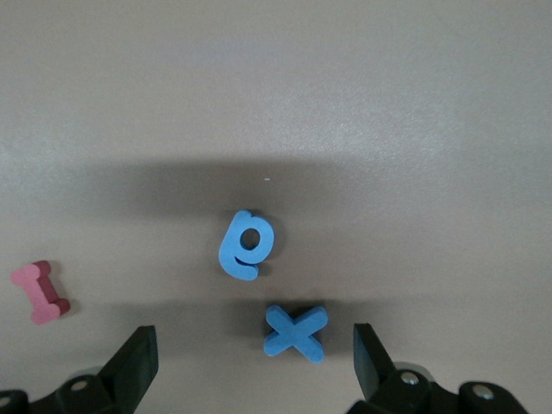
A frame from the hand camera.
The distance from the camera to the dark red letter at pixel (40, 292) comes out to 17 cm.
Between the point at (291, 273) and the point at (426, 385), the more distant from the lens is the point at (291, 273).
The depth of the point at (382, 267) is 17 cm.
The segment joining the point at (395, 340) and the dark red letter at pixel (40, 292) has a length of 19 cm.
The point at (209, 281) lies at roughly 18 cm from the camera.
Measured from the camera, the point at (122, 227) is 17 cm away.
